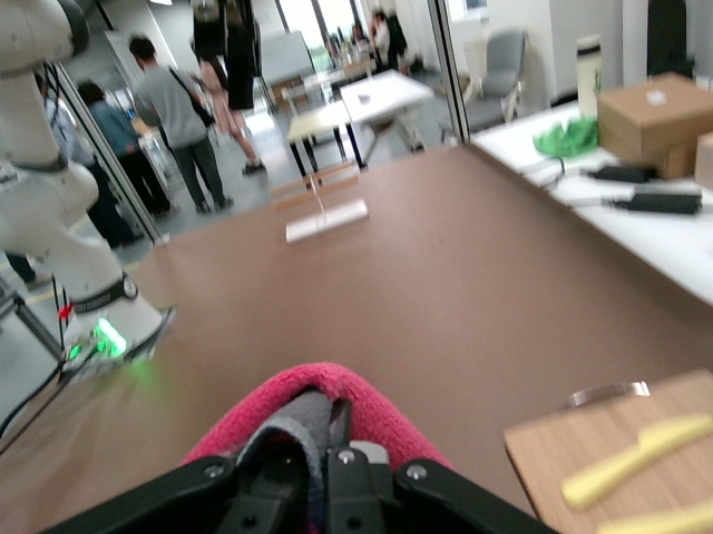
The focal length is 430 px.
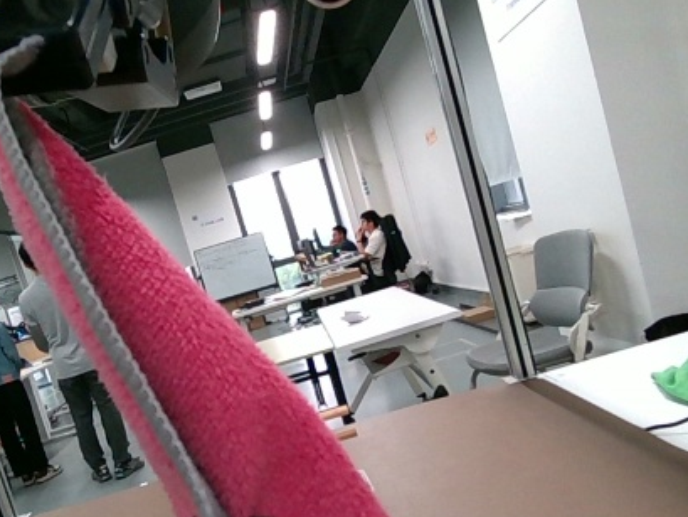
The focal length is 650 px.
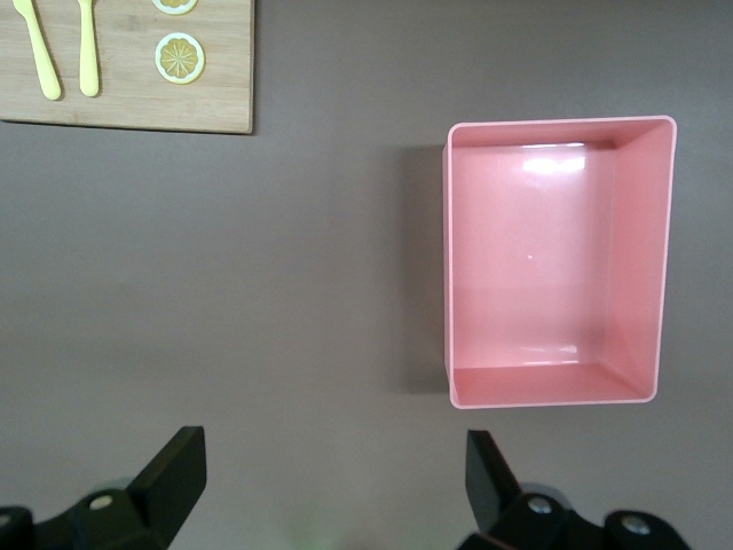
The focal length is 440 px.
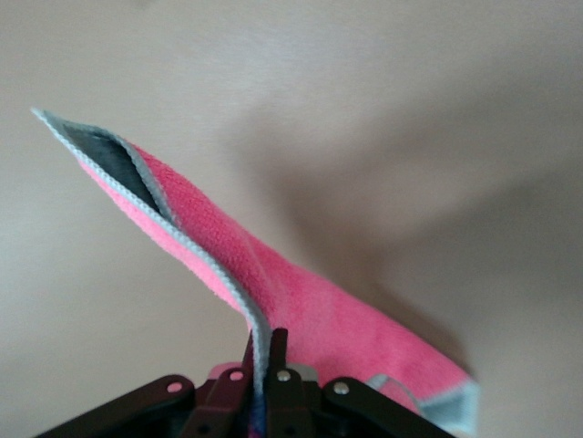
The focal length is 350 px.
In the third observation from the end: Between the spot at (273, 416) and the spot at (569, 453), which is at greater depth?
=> the spot at (569, 453)
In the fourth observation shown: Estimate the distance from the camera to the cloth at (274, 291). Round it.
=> about 16 cm
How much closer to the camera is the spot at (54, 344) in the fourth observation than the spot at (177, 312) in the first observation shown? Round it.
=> 72 cm
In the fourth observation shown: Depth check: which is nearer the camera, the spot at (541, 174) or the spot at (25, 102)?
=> the spot at (541, 174)
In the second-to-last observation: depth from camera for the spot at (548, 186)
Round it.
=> about 57 cm
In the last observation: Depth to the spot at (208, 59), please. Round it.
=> about 21 cm
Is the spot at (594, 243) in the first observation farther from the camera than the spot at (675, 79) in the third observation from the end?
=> no
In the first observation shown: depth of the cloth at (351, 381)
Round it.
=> about 16 cm
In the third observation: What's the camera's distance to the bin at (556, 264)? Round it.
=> about 59 cm
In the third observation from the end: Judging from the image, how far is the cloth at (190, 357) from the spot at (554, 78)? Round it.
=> about 303 cm
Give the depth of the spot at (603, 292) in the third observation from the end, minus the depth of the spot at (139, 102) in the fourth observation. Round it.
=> 275 cm
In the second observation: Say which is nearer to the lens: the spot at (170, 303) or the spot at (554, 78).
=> the spot at (170, 303)
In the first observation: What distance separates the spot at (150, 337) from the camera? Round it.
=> about 95 cm
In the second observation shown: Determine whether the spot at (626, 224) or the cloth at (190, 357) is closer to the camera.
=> the cloth at (190, 357)
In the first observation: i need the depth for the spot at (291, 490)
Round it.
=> about 10 cm
